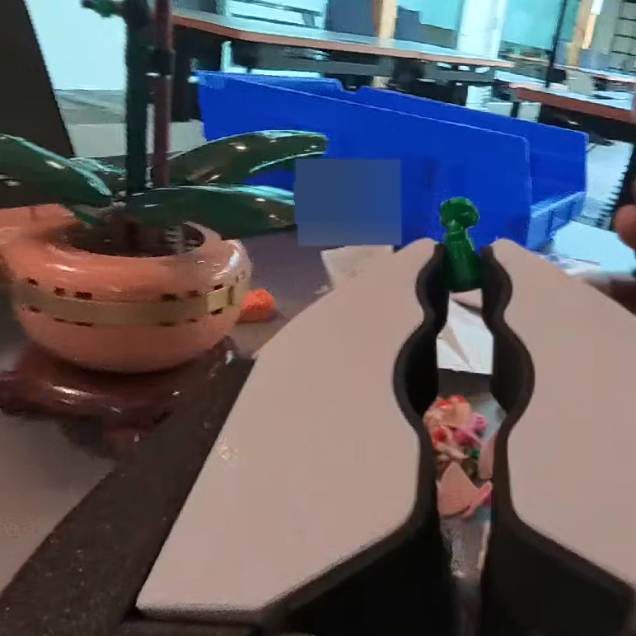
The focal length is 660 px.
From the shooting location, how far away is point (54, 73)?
5200 mm

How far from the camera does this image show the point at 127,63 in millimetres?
239

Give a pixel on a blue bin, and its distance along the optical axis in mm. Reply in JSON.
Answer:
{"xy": [445, 143], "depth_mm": 454}

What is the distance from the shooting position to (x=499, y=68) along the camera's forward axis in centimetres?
419.4

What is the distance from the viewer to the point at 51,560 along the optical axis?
0.077 meters

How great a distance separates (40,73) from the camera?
354 millimetres

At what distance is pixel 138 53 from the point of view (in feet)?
0.775

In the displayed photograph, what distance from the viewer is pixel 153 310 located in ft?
0.786

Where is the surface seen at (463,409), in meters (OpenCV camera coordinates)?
(0.068, 0.041, 0.297)

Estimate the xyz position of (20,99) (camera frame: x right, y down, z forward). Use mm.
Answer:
(-133, -104, 346)

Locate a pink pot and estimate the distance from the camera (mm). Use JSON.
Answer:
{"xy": [128, 293], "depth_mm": 236}

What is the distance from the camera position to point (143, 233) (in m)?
0.259
